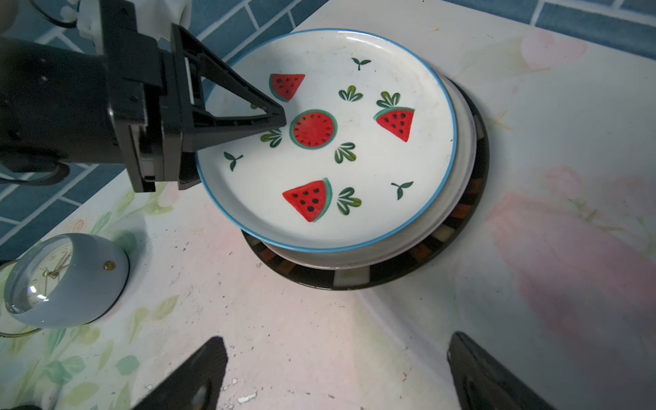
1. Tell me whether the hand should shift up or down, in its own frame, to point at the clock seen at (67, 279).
Down.
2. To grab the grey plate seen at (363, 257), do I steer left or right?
Right.
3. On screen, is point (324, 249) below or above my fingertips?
Above.
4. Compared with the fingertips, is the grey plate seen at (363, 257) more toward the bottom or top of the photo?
Top.
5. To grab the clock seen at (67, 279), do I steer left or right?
Left.
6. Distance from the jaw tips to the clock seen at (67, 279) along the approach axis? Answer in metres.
0.105 metres.
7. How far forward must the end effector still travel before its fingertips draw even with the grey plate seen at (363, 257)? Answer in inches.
2.7 inches.
